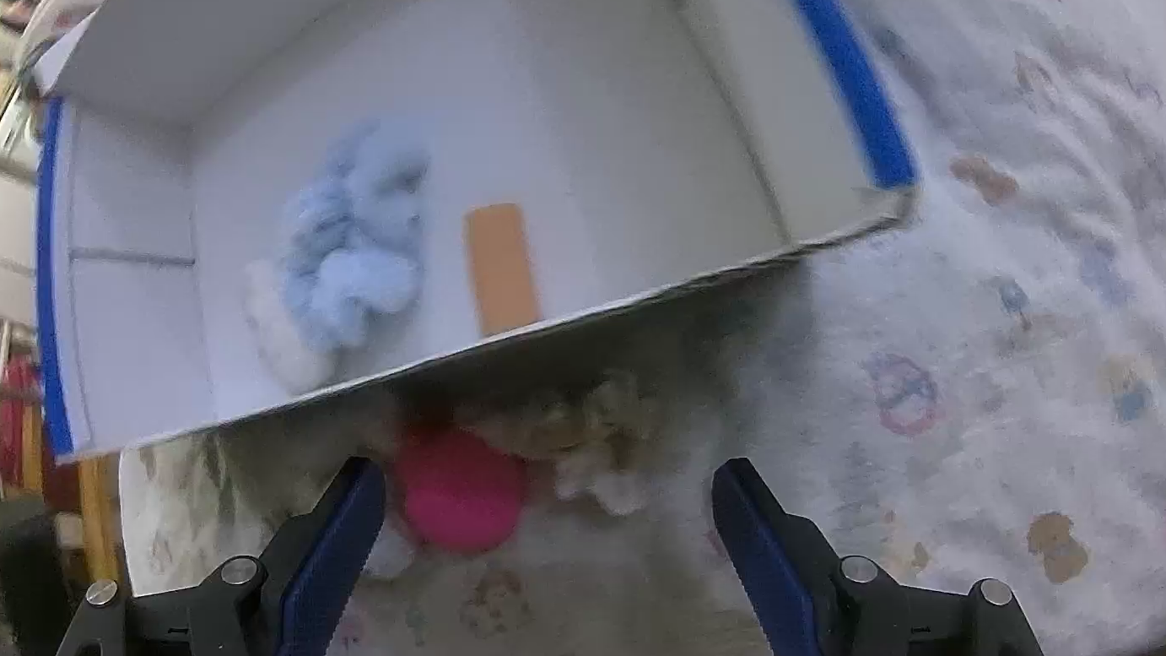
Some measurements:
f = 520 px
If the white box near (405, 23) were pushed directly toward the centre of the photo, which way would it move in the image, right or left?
right
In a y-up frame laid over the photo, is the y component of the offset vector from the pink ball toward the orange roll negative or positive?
positive
